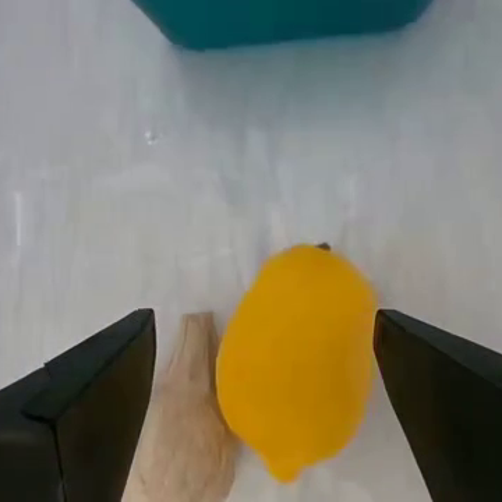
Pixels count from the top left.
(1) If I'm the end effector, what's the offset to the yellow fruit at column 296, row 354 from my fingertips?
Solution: 8 millimeters to the right, 15 millimeters down, 14 millimeters forward.
